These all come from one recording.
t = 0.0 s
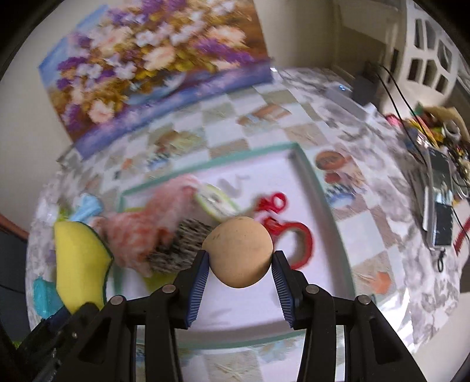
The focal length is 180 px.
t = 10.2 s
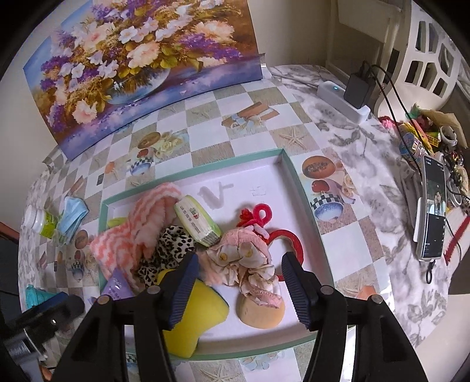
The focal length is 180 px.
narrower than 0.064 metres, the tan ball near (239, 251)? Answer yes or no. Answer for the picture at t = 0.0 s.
yes
